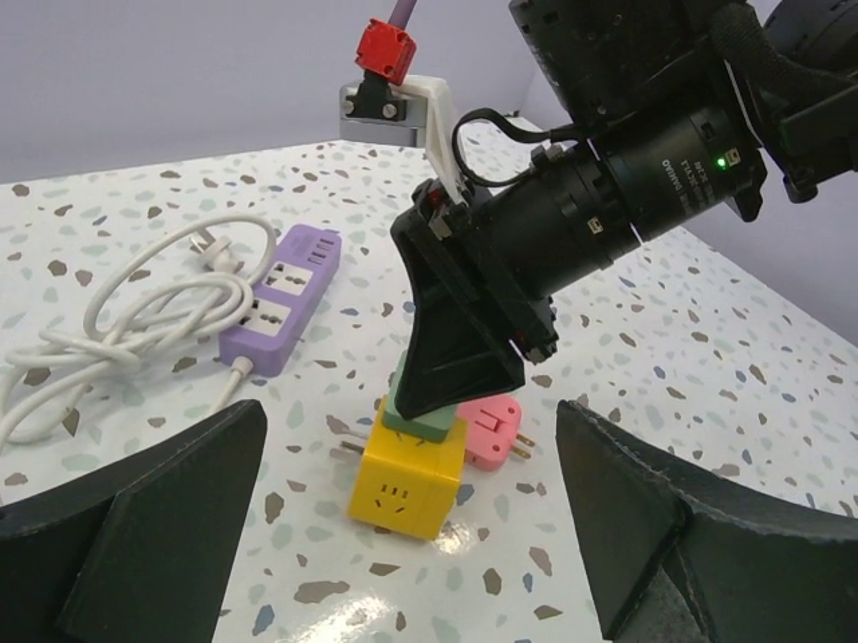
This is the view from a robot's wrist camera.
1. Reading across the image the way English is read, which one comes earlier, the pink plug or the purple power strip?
the purple power strip
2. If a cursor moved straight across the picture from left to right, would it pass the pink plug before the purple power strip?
no
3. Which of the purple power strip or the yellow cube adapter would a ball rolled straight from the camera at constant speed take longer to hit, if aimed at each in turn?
the purple power strip
